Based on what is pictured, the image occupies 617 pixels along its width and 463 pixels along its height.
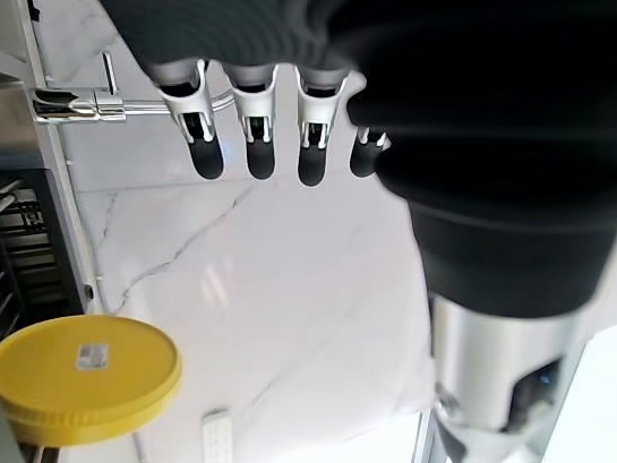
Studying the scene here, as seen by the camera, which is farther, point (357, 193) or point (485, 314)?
point (357, 193)

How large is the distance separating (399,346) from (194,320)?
0.627m

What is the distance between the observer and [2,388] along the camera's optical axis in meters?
0.302

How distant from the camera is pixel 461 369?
0.068m

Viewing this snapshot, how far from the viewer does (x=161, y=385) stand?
352 mm

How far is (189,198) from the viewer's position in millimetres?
672

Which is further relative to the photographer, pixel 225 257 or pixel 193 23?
pixel 225 257

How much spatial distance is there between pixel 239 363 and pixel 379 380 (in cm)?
47.6

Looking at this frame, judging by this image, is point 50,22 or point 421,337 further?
point 421,337

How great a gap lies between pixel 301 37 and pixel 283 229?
71.2 centimetres

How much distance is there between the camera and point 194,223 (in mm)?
689

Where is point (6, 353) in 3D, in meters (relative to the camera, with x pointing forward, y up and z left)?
(0.348, -0.122, 0.301)

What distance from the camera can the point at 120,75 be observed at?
57.2cm

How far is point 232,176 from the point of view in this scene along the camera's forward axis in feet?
2.273

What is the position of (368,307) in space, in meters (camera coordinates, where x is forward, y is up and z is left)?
(0.953, -0.209, -0.164)

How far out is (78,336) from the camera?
0.403 metres

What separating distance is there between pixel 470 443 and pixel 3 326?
52.5 centimetres

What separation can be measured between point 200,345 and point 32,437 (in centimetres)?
50.4

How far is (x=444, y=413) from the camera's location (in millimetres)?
76

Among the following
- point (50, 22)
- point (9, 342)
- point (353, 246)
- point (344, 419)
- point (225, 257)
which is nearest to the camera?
point (9, 342)

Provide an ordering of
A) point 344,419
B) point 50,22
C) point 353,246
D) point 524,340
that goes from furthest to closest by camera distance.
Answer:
point 344,419, point 353,246, point 50,22, point 524,340

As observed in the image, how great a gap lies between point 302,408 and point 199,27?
1.050 meters

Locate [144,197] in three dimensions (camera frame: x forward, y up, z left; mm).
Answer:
(639, 60, 296)
